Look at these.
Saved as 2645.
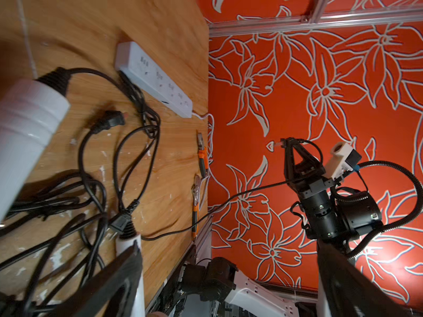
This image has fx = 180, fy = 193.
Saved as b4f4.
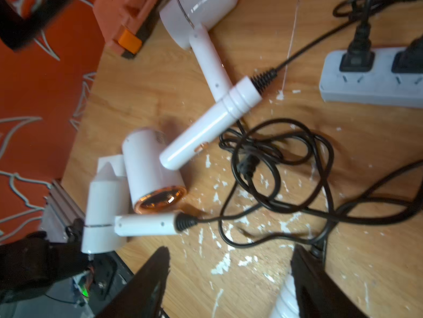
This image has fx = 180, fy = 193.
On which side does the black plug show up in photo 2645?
left
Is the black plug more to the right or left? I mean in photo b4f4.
right
